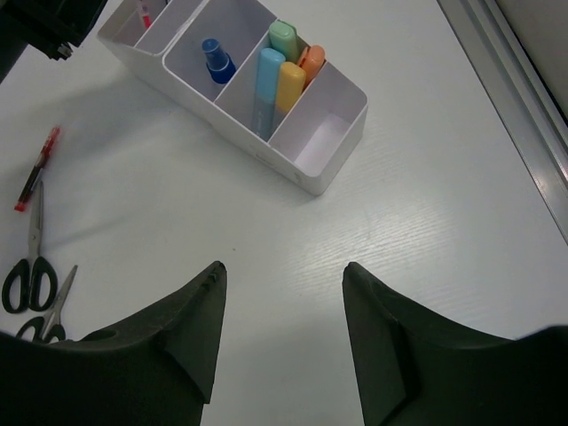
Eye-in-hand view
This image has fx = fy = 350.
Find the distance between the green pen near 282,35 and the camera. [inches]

11.1

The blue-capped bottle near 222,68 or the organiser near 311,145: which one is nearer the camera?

blue-capped bottle

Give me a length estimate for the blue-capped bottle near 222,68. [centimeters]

3.8

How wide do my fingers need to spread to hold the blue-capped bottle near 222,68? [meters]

0.020

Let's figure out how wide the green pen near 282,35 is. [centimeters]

2.2

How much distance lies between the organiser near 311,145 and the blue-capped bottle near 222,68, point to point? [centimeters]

12.7

